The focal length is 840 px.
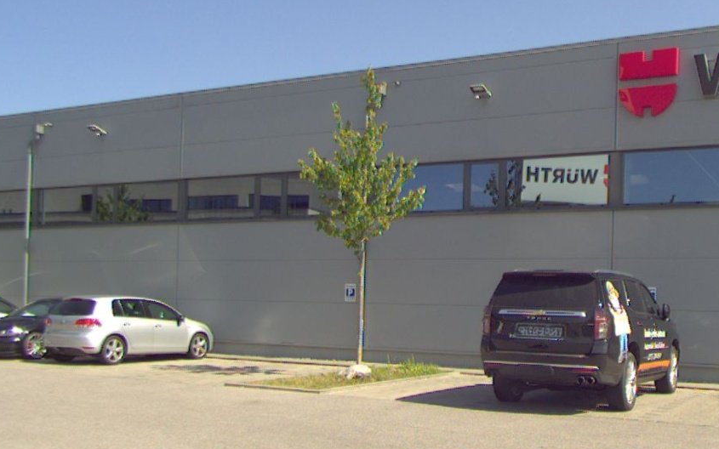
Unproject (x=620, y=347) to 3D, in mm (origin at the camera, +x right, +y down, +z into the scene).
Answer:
(3663, 1645, 11344)

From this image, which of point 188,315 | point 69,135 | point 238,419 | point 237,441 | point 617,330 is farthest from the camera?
point 69,135

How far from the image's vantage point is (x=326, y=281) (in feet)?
67.4

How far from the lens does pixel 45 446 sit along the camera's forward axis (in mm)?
8265

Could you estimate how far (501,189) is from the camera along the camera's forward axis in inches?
827

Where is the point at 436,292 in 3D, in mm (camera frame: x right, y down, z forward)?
(1749, 1496, 18932)

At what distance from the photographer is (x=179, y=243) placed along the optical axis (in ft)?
76.2

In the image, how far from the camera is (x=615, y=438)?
8614 millimetres

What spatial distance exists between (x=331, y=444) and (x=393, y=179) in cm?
897

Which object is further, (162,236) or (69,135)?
(69,135)

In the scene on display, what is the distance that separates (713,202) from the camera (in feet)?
51.9

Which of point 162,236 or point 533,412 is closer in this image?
point 533,412

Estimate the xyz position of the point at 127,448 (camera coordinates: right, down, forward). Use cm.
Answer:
(-219, 206, 808)

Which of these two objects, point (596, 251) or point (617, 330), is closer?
point (617, 330)

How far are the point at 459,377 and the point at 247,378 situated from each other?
3907 millimetres

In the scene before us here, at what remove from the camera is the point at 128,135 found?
24603mm

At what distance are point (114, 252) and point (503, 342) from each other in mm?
15891

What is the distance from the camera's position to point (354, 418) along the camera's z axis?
32.6ft

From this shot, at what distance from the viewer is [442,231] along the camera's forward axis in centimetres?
1894

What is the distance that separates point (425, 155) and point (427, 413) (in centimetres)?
976

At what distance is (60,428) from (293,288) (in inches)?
464

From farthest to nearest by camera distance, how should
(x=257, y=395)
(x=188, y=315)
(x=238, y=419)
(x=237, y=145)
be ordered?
(x=237, y=145) > (x=188, y=315) > (x=257, y=395) > (x=238, y=419)

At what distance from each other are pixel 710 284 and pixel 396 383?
6.66m
